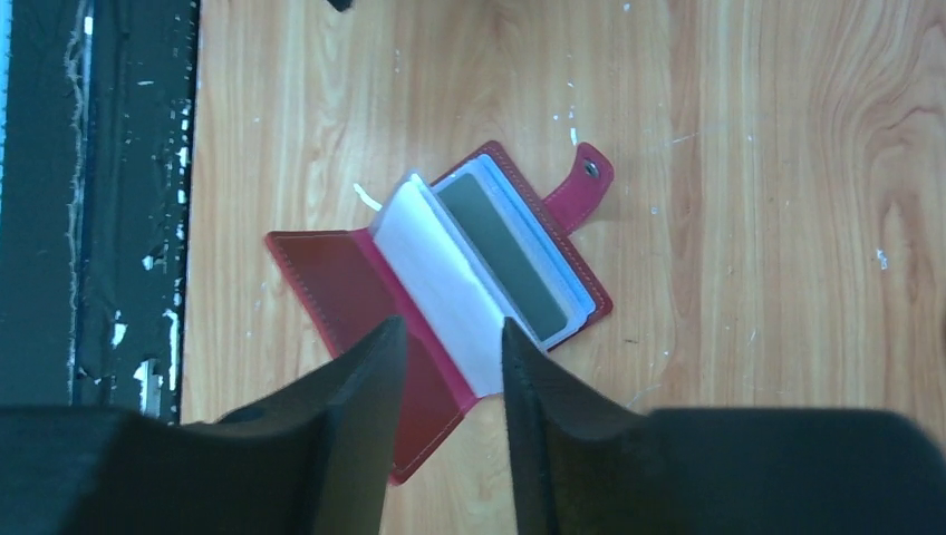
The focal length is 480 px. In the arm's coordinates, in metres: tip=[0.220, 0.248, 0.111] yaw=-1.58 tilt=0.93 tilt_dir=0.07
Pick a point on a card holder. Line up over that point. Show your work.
Card holder: at (349, 290)
Where the gripper would land: (467, 319)
Offset right in the picture ~ -0.047 m
Offset up in the picture ~ 0.012 m
Picture right, in the arm's axes = (cos(yaw), sin(yaw)) = (cos(-1.58), sin(-1.58)) = (-0.009, -1.000)
Picture up, in the arm's axes = (-sin(yaw), cos(yaw)) = (1.000, -0.009)
Move = offset right * picture right + offset up * picture up = -0.047 * (-0.009, -1.000) + 0.012 * (1.000, -0.009) = (0.012, 0.047) m
New position = tip + move = (0.220, 0.248) + (0.012, 0.047) = (0.232, 0.295) m
Length of the move = sqrt(0.012**2 + 0.047**2) = 0.049 m
Lined up already (within 0.02 m)? 0.049 >= 0.02, so no
